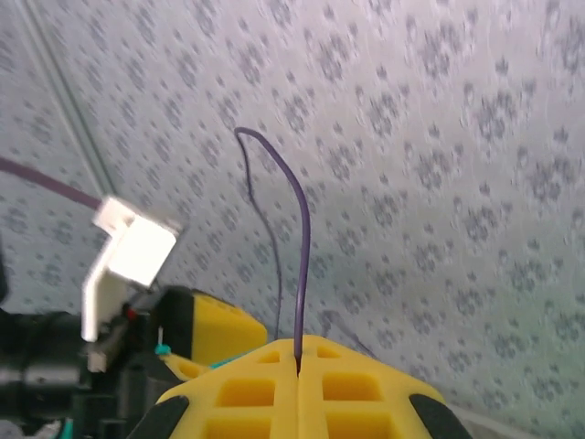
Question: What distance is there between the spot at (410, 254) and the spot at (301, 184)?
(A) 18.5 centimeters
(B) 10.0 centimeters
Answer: A

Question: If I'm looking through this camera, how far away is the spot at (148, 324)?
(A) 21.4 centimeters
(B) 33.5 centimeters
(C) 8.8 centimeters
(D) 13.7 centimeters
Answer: A

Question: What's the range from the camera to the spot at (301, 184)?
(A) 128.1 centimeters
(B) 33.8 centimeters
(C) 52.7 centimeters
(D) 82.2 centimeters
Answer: C

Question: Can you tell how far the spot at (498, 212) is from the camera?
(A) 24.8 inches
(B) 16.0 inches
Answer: B

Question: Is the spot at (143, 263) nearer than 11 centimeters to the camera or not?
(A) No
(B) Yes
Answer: A

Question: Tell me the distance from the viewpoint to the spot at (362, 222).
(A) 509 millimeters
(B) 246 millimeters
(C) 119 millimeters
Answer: A

